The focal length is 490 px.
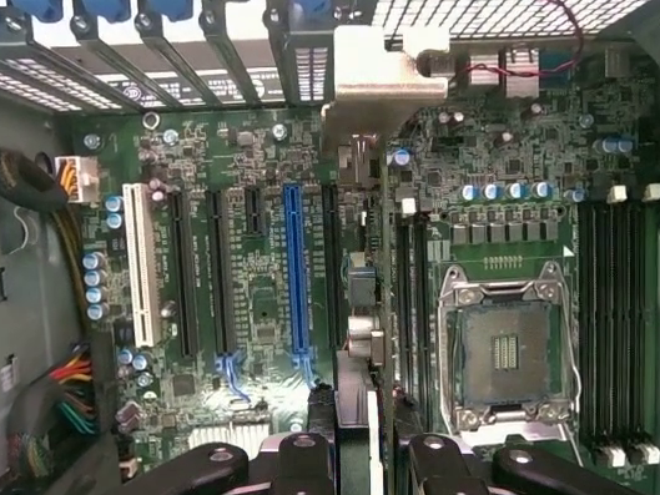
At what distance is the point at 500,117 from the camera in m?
0.270

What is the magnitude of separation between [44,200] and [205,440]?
0.153 m

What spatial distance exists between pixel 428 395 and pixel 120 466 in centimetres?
17.4

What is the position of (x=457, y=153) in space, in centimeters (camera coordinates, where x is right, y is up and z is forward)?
(7.0, 5.2, 27.0)

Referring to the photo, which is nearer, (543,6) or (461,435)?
(543,6)

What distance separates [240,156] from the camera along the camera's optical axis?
26.8cm

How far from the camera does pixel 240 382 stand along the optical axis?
0.274 metres

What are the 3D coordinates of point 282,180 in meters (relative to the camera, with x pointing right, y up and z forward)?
(-0.026, 0.037, 0.269)

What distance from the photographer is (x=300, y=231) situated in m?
0.268

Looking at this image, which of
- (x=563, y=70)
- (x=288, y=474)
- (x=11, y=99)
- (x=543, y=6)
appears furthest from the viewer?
(x=563, y=70)

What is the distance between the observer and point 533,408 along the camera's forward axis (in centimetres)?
27.9

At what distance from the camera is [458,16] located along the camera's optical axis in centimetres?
20.3

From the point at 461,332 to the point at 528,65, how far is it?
14.4 cm

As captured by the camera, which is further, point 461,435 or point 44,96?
point 461,435

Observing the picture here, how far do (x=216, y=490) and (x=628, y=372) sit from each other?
0.273m

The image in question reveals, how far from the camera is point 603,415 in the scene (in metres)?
0.278

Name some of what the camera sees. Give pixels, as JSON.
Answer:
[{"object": "gpu", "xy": [362, 321]}]

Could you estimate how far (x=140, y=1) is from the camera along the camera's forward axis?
0.154 meters
